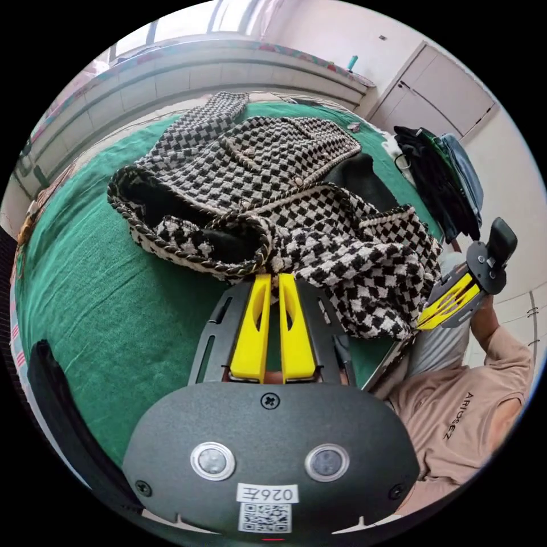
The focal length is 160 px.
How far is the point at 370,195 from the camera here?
1.030 ft

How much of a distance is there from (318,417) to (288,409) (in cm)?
1.1

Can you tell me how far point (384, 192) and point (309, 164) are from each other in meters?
0.230

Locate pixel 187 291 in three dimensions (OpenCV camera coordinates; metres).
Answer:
(-0.112, 0.017, 0.182)

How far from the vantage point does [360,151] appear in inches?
14.52

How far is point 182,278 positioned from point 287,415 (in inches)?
7.63

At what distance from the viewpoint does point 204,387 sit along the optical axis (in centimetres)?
4.8

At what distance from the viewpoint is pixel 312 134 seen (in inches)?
12.45

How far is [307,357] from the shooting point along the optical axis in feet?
0.225

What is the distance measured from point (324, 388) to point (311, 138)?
0.472 metres

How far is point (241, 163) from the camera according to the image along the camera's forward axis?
231 millimetres

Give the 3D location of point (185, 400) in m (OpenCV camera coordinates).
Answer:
(-0.033, 0.044, 0.043)

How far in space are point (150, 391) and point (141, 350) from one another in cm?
5.6

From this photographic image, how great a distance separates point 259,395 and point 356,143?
63.3cm

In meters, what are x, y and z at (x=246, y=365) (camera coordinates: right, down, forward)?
(-0.014, 0.039, 0.065)

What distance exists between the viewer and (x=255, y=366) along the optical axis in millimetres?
64

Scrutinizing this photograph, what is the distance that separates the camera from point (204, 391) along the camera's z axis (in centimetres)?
4.7

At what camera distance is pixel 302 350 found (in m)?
0.072
